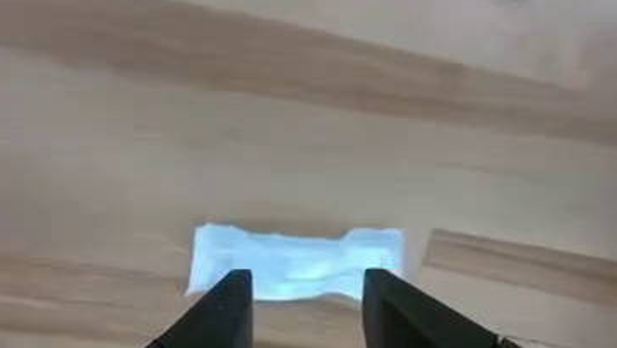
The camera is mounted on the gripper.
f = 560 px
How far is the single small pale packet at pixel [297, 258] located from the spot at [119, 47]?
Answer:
Roughly 2.8 inches.
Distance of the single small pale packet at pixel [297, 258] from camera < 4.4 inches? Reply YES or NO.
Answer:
NO.
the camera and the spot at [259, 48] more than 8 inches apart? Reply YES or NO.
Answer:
NO.
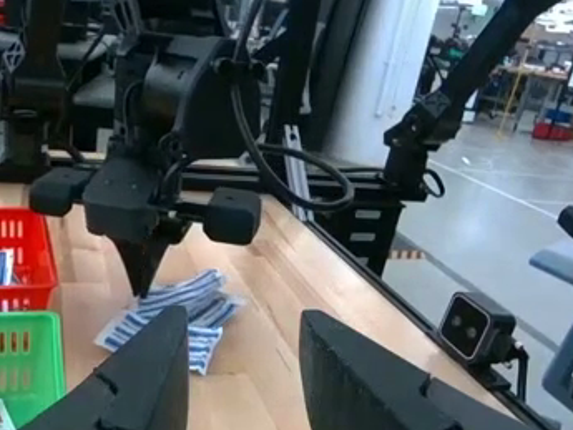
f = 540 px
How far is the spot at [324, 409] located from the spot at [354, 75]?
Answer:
Roughly 139.5 inches.
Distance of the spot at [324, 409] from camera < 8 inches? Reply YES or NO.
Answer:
YES.
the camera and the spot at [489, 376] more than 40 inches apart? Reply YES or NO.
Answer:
NO.
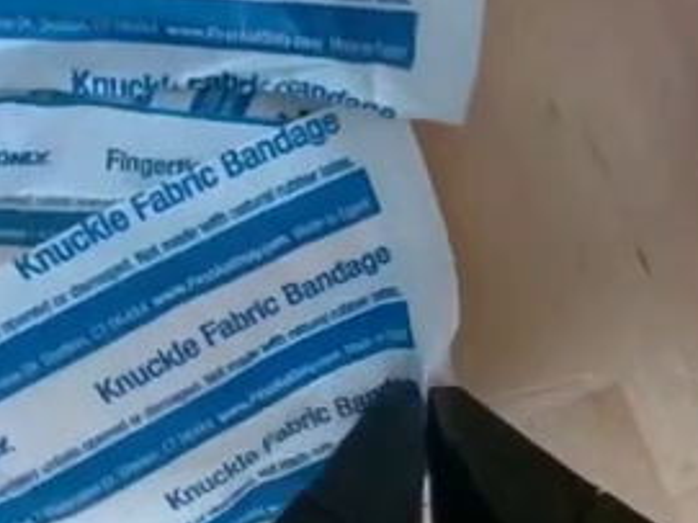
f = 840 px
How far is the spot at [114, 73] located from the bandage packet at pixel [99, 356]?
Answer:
Roughly 1.4 inches.
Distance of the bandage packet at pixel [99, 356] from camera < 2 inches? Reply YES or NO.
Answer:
NO.
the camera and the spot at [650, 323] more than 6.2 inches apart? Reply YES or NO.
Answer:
NO.
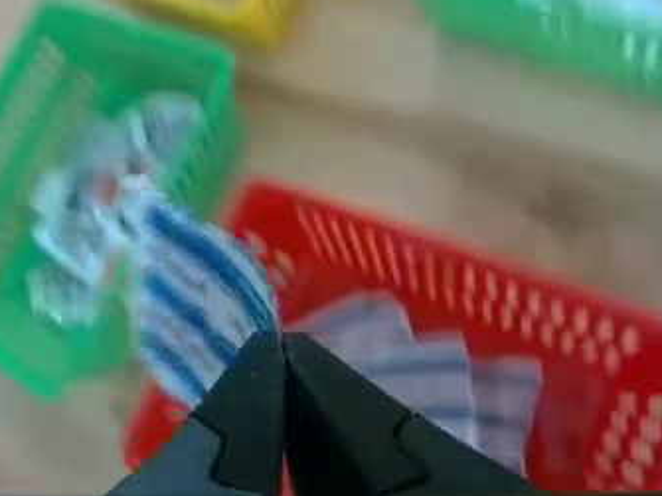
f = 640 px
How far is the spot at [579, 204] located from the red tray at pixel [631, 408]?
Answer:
Roughly 3.2 inches.
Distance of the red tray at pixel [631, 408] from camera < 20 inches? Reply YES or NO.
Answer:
YES.
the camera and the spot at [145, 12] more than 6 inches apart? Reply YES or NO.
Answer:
YES.
